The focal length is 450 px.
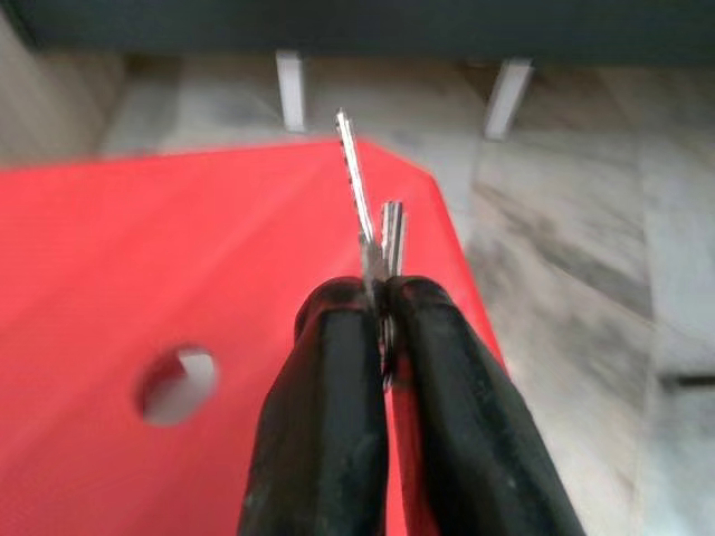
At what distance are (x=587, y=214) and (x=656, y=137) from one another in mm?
273

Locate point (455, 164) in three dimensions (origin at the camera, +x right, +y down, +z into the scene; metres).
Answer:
(0.181, -0.184, 0.831)

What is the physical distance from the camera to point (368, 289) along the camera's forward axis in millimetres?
94

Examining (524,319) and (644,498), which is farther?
(524,319)

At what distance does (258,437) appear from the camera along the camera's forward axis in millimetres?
64

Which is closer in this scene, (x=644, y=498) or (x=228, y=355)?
(x=228, y=355)

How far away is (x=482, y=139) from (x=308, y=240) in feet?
2.504

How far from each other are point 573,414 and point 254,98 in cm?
79.3

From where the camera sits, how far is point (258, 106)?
35.25 inches

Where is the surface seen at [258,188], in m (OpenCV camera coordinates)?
(-0.045, -0.035, 0.204)

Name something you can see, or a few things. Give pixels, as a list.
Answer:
- keys (369, 225)

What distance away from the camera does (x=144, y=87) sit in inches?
36.00

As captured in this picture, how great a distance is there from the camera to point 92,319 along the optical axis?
0.536 ft

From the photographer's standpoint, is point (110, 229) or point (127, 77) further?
point (127, 77)

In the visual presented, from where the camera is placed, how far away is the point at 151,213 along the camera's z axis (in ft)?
0.631

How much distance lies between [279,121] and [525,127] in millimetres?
484

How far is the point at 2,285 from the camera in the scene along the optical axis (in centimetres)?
16.9

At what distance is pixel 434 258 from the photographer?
0.629 feet
